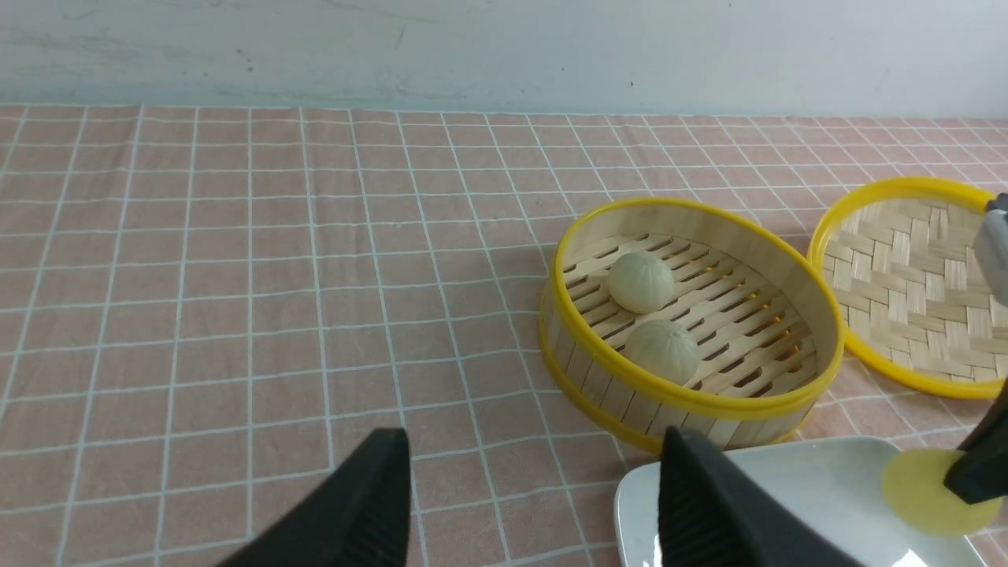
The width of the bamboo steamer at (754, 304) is 207 mm.
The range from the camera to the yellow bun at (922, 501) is 430 mm.
